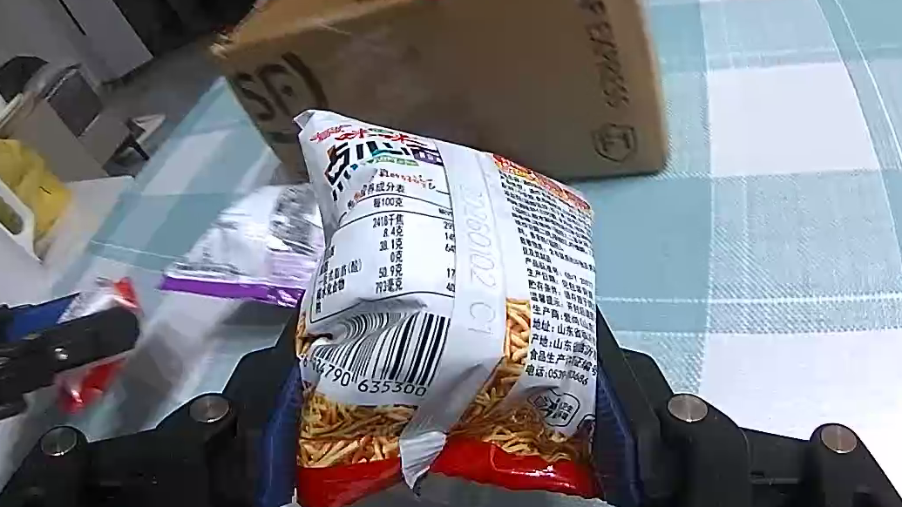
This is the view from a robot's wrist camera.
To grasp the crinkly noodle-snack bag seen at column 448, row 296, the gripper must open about 5.4 cm.
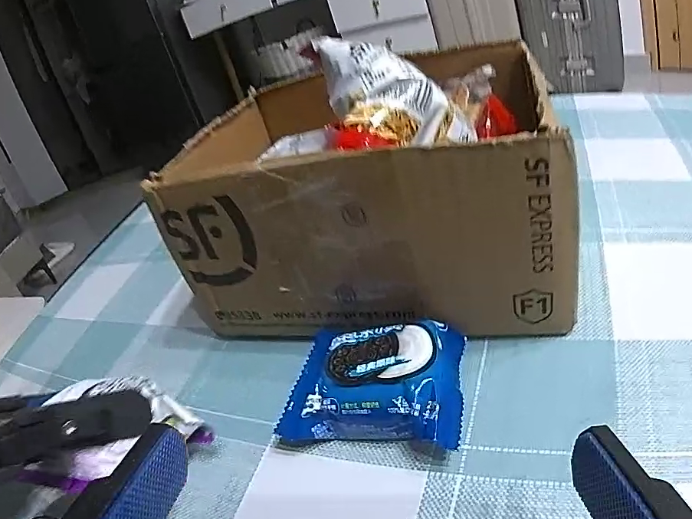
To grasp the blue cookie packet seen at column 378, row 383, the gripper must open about 4.8 cm.
